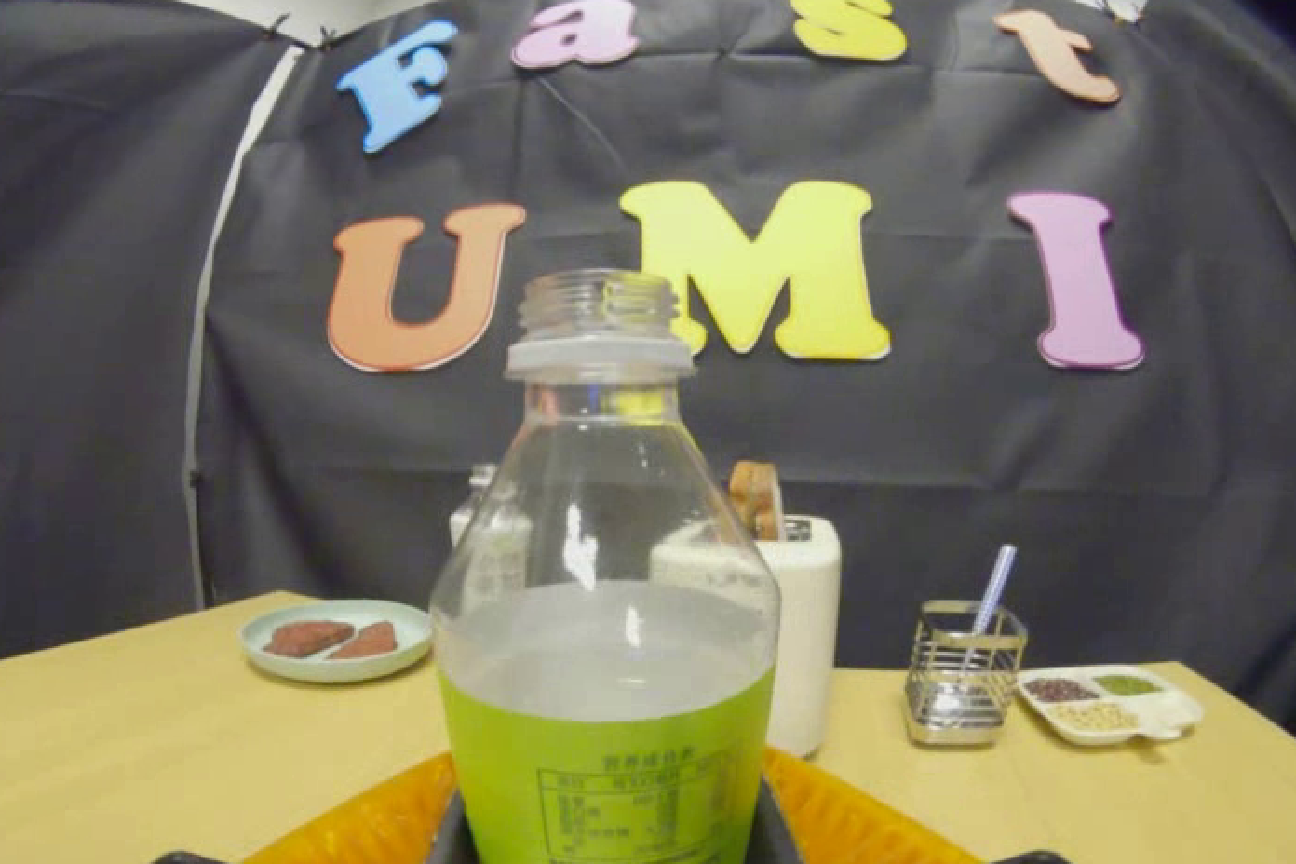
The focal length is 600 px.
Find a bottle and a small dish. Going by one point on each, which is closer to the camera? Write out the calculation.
Bottle: pixel (606, 661), depth: about 9.0 cm
Small dish: pixel (349, 611), depth: about 61.3 cm
Comparison: 9.0 < 61.3
Closer: bottle
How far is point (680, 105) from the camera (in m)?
0.657
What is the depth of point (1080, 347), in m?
0.526
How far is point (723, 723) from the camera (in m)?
0.094
